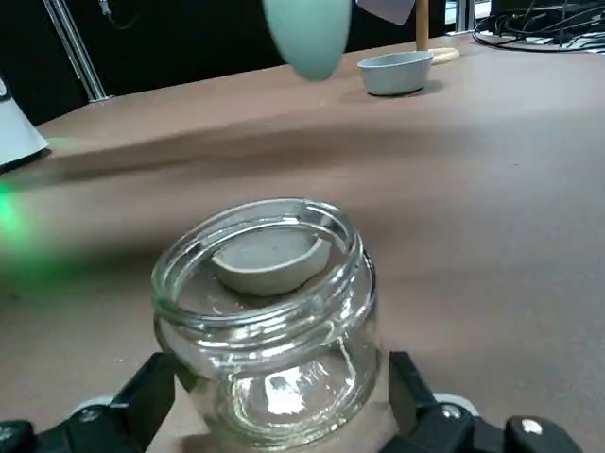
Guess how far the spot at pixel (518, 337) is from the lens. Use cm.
The camera is 16.3 cm from the spot at pixel (518, 337).
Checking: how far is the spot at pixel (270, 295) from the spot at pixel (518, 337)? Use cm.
About 11.3 cm.
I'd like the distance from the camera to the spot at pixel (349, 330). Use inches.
The depth is 5.0 in.
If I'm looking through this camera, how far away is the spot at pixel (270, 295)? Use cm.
It's roughly 16.7 cm from the lens.
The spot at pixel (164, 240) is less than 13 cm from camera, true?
No.
